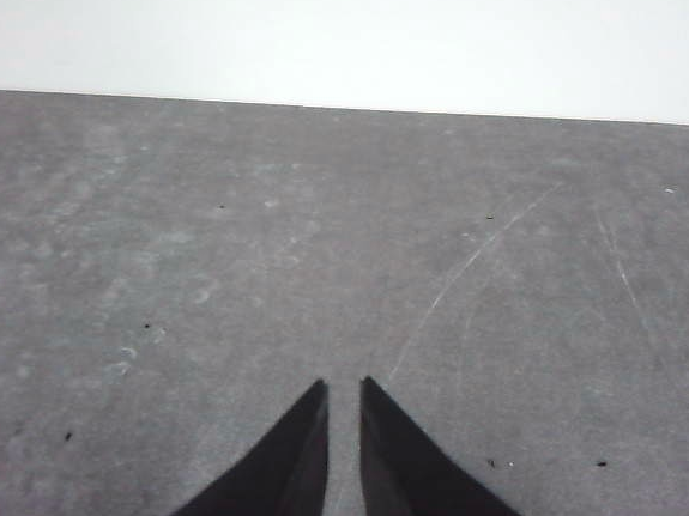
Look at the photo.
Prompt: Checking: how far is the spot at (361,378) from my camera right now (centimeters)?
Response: Maybe 29.1 centimeters.

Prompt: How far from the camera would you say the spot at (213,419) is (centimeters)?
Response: The spot at (213,419) sits about 26.2 centimeters away.

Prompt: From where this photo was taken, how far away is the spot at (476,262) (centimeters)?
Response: 39.8 centimeters, roughly.

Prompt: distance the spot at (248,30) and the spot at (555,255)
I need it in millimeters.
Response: The distance is about 439 millimeters.

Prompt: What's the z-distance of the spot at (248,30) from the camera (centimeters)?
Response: The camera is 63.6 centimeters from the spot at (248,30).

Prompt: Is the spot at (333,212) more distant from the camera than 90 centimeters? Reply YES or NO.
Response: NO

